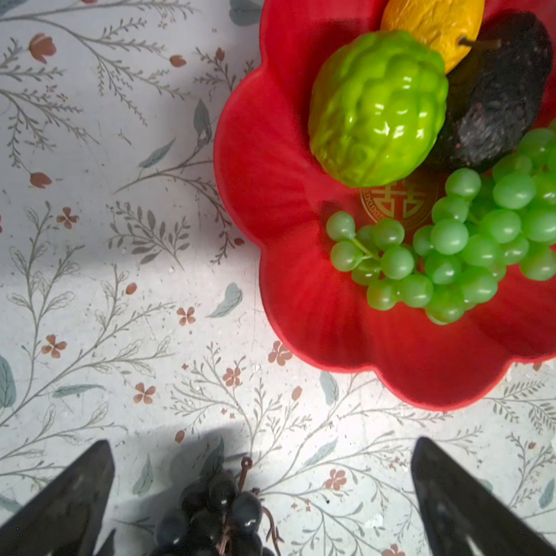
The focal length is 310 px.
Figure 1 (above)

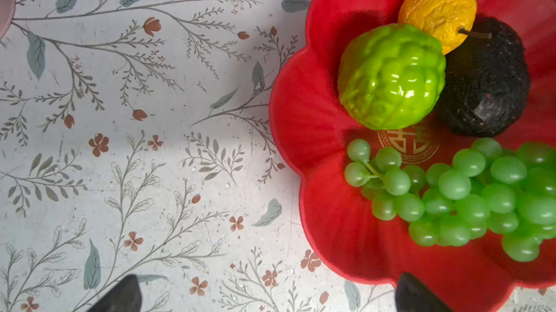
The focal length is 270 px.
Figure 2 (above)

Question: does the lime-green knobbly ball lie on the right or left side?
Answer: right

